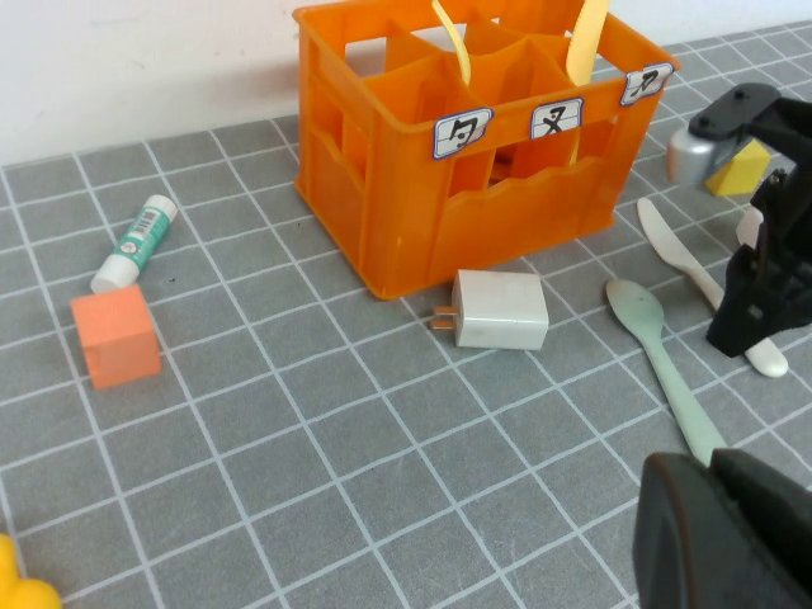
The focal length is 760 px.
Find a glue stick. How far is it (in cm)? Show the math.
Position in the image: (119, 272)
Edge pixels: (121, 238), (148, 257)
Size in pixels = √((148 − 121)² + (257 − 238)²) = 33 px
Physical size ≈ 2.0 cm
Depth = focal length × physical size / size in pixels = 760 × 2.0 / 33 = 46.1 cm
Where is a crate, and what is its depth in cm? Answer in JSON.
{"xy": [424, 193], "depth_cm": 44.7}
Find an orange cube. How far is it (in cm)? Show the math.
Position in the image: (117, 333)
Edge pixels: (106, 293), (129, 381)
Size in pixels = √((129 − 106)² + (381 − 293)²) = 91 px
Physical size ≈ 5.1 cm
Depth = focal length × physical size / size in pixels = 760 × 5.1 / 91 = 42.6 cm
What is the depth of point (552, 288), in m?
0.524
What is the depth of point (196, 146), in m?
0.587
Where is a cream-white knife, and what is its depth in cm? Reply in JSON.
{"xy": [768, 360], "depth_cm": 48.8}
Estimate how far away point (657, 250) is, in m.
0.563
